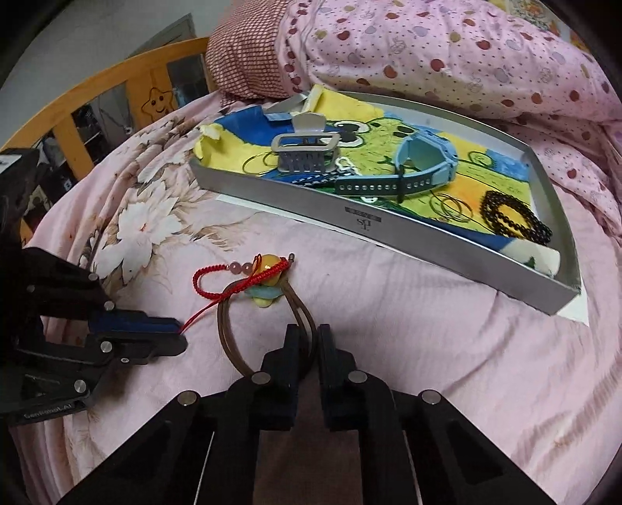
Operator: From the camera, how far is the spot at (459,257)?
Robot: approx. 4.7 inches
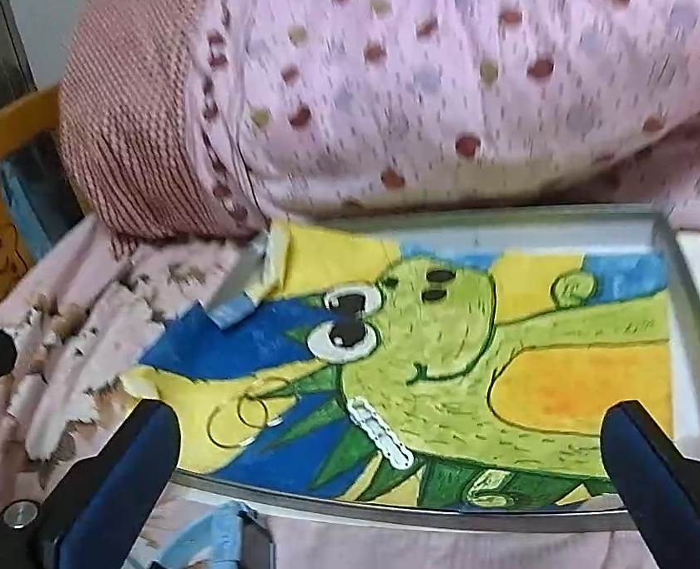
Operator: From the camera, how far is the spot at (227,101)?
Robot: approx. 16.4 inches
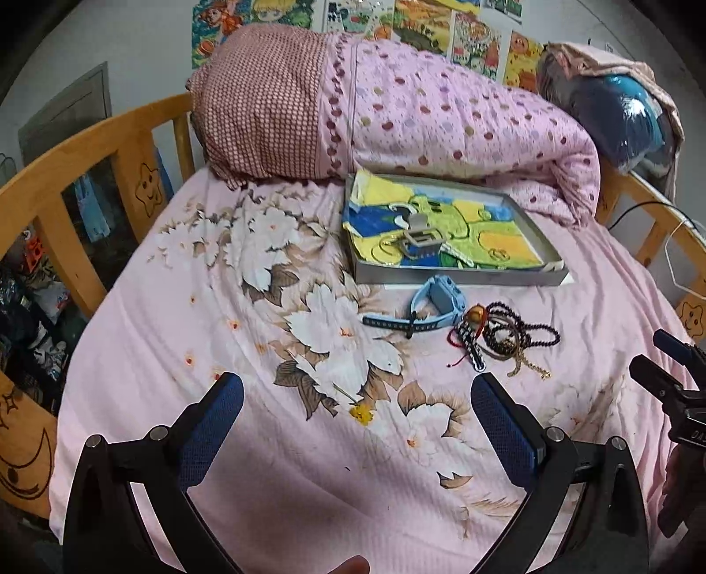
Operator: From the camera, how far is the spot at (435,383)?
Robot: approx. 9.3 inches
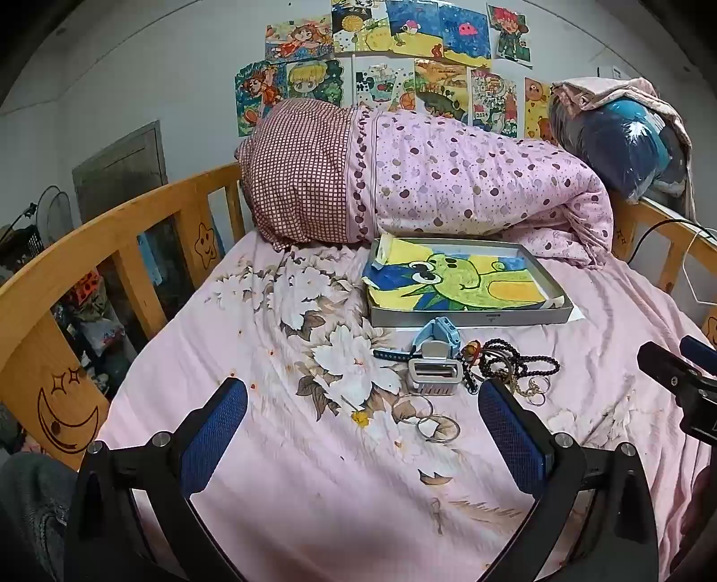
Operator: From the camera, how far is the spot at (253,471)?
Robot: approx. 8.1 inches
